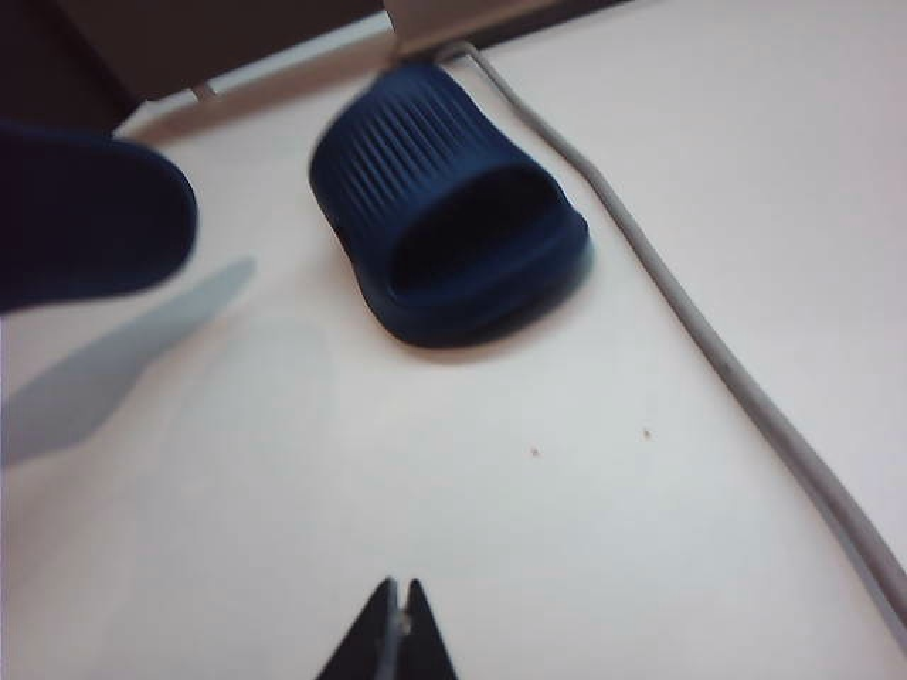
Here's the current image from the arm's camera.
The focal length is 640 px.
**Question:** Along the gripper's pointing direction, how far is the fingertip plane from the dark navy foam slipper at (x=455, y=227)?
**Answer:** Roughly 9.6 in.

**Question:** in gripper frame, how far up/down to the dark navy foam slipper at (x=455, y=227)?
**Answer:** Down: 1.6 in.

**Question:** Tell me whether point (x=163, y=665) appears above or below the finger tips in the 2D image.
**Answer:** Below.

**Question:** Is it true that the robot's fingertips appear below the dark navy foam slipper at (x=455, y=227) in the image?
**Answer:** Yes.

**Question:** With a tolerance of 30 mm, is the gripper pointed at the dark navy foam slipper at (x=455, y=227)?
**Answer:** No.

